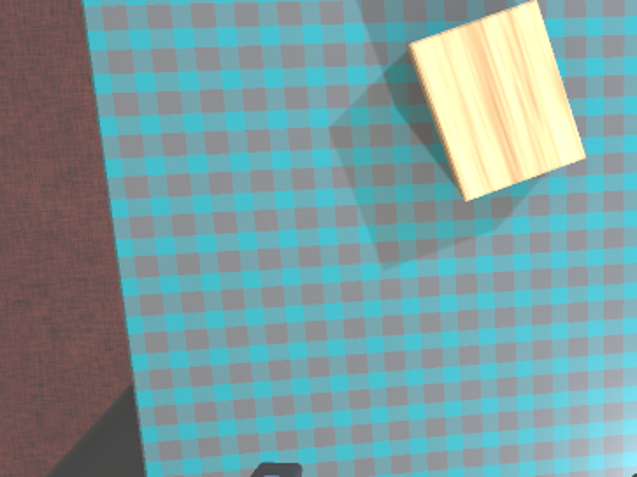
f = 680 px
Of the surface at column 257, row 381 and the block @ column 497, row 100, the more distant from the viewpoint is the surface at column 257, row 381.
The surface at column 120, row 155 lies at roughly 33 cm from the camera.
Along the viewing axis, the surface at column 65, row 348 lies beyond the surface at column 555, row 32 by 78 cm.
The real-world distance between the surface at column 555, row 32 and the block @ column 497, row 100 is approximately 6 cm.
The z-distance from the camera to the surface at column 429, row 398 is 34 cm.
The straight-line distance between the surface at column 65, row 348 and the surface at column 485, row 311 is 87 cm.
From the viewpoint of this photo, the surface at column 164, row 64 is 32 cm away.
